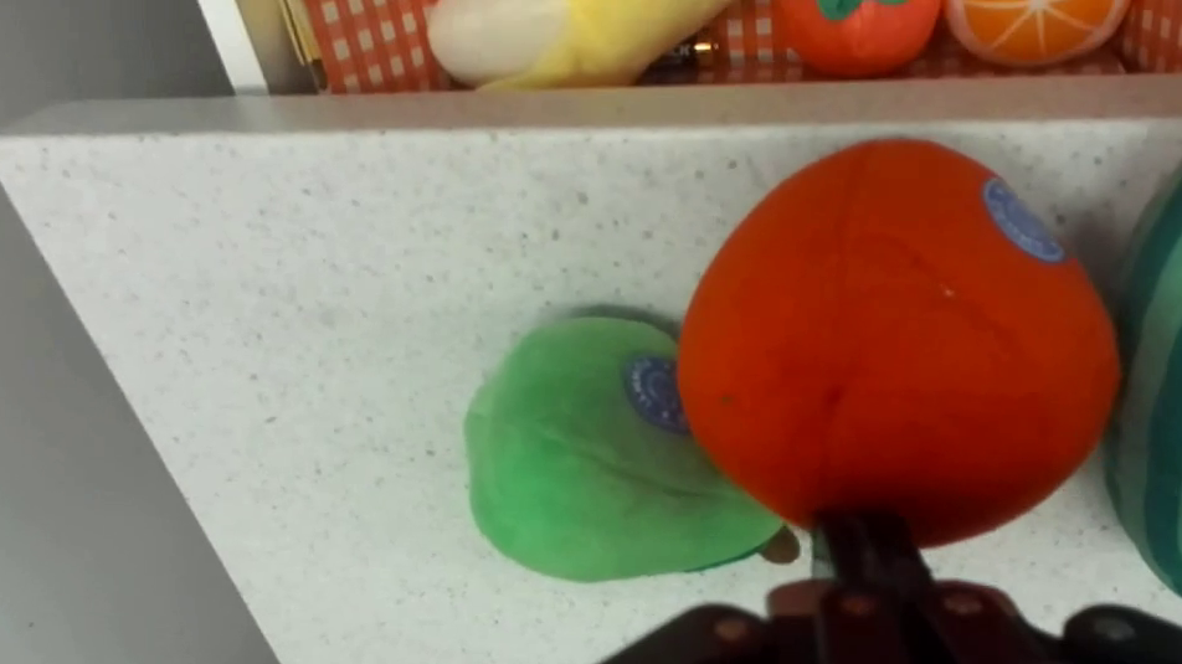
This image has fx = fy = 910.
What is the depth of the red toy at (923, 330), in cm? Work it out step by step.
Actual span ≈ 7.0 cm
Endpoints: (748, 492), (1039, 223)
Apparent span = sqrt((1039 - 748)^2 + (492 - 223)^2) = 396 px
Distance = focal length * actual span / apparent span = 910 * 7.0 / 396 = 16.1 cm
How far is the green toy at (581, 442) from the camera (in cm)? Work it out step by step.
Actual span ≈ 6.5 cm
Endpoints: (520, 339), (659, 574)
Apparent span = sqrt((659 - 520)^2 + (574 - 339)^2) = 273 px
Distance = focal length * actual span / apparent span = 910 * 6.5 / 273 = 21.7 cm
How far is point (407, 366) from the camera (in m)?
0.266
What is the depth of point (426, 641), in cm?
35.6
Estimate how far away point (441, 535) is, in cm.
31.3
